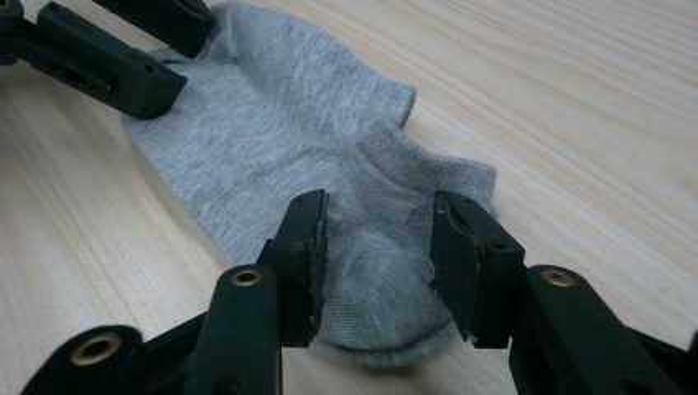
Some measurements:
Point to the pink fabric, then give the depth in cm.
No pink fabric in view, so I can't say.

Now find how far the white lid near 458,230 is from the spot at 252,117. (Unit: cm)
I can't see the white lid here.

Please give distance of the spot at 290,208 from the spot at 521,142. (Unit: cm)
Looks like 9.9 centimeters.

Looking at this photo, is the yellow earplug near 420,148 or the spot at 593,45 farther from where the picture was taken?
There isn't a yellow earplug in this view.

What is the distance between the camera and the spot at 165,101 in cm?
Depth: 11.5 centimeters.

